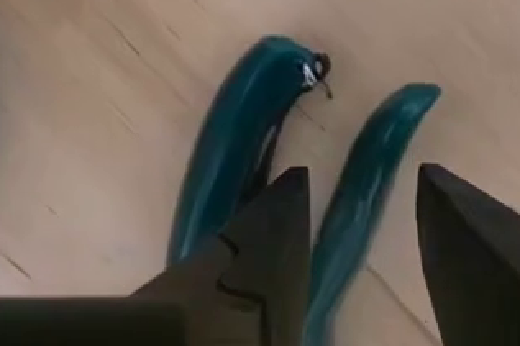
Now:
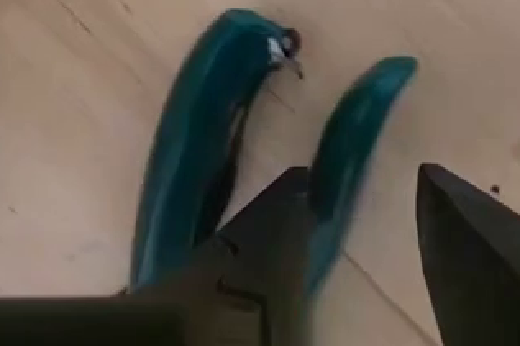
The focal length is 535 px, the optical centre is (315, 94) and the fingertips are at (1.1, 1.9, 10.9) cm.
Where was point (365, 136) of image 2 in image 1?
[390, 155]
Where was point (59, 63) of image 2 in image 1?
[107, 79]
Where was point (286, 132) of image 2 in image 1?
[316, 149]
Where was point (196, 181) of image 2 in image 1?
[232, 194]
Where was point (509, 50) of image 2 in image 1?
out of view
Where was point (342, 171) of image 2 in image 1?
[367, 187]
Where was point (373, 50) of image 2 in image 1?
[398, 76]
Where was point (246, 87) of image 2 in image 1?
[280, 108]
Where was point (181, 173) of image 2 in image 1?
[217, 184]
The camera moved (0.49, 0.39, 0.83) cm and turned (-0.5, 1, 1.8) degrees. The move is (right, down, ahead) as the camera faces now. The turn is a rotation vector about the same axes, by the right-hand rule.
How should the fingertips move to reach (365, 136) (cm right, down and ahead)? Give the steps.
Same point in image 1: (390, 155)
Lens distortion: small
With the camera's turn undone = (390, 155) rotated by (0.5, -1, -1.8) degrees = (382, 148)
Parallax in x = 382 - 365 = 17 px
Pixels from centre = 382 - 315 = 67 px
Depth = (focal length * move right - pixels from centre * move ahead) / parallax = (535 * 0.49 - 67 * 0.83) / 17 = (262.15 - 55.61) / 17 = 206.54 / 17 = 12.1 cm
Right of the camera = (x - centre x) * depth / focal length = (365 - 315) * 12.1 / 535 = 1.1 cm
Down from the camera = (y - centre y) * depth / focal length = (136 - 94) * 12.1 / 535 = 0.9 cm
From the fingertips = (right, down, depth) - fingertips = (1.1, 0.9, 12.1) - (1.1, 1.9, 10.9) = (0.0, -1.0, 1.2) cm
Between the fingers? maybe
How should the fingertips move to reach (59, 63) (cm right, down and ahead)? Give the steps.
Same point in image 1: (107, 79)
Lens distortion: small
With the camera's turn undone = (107, 79) rotated by (0.5, -1, -1.8) degrees = (96, 81)
Parallax in x = 96 - 59 = 37 px
Pixels from centre = 96 - 315 = -219 px
Depth = (focal length * move right - pixels from centre * move ahead) / parallax = (535 * 0.49 - (-219) * 0.83) / 37 = (262.15 - (-181.77)) / 37 = 443.92 / 37 = 12.0 cm
Right of the camera = (x - centre x) * depth / focal length = (59 - 315) * 12.0 / 535 = -5.7 cm
Down from the camera = (y - centre y) * depth / focal length = (63 - 94) * 12.0 / 535 = -0.7 cm
From the fingertips = (right, down, depth) - fingertips = (-5.7, -0.7, 12.0) - (1.1, 1.9, 10.9) = (-6.8, -2.6, 1.1) cm
Between the fingers? no
